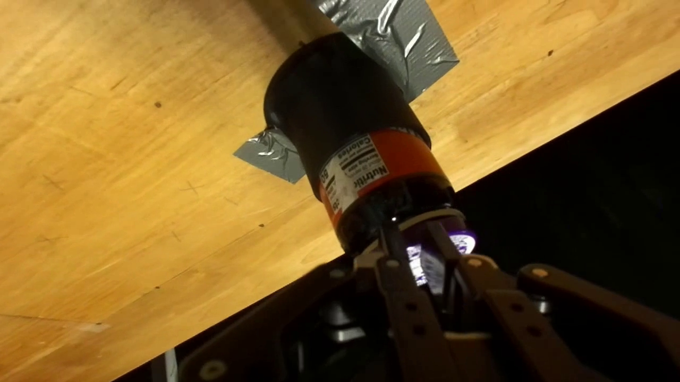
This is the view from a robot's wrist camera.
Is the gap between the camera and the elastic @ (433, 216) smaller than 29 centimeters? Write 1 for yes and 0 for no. 1
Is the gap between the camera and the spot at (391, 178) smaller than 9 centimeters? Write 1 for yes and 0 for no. 0
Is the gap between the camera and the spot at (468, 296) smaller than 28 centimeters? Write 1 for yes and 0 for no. 1
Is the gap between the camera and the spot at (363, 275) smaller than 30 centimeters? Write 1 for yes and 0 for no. 1
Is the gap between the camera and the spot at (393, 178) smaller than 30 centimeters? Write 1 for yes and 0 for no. 1
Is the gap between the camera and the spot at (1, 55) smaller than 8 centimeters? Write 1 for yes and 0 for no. 0
